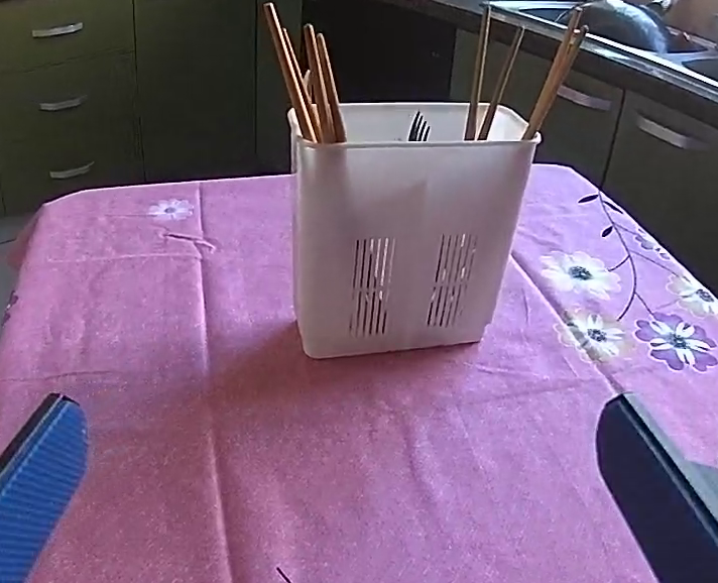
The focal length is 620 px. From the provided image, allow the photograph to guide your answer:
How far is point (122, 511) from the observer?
11.96 inches

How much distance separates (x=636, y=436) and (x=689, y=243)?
2.956 ft

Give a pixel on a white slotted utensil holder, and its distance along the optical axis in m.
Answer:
(403, 245), 0.369 m

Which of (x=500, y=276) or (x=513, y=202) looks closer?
(x=513, y=202)

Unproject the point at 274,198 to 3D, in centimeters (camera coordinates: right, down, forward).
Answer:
(-8.2, -9.0, 59.6)

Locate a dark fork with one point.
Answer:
[421,126]

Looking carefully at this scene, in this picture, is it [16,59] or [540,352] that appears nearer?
[540,352]

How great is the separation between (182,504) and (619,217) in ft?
1.679

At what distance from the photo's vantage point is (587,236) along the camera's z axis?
1.882 ft

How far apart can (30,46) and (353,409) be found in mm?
1574

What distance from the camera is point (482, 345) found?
440 millimetres

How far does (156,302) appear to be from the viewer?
1.478ft

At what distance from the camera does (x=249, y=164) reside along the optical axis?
2.107 meters

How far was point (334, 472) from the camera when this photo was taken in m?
0.342

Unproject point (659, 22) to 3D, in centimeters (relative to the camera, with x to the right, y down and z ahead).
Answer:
(61.6, -52.9, 106.7)

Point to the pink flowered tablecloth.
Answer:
(328, 528)

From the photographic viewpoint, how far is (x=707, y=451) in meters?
0.359

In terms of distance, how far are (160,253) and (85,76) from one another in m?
1.379

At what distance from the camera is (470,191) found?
0.354 m

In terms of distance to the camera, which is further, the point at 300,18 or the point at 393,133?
the point at 300,18
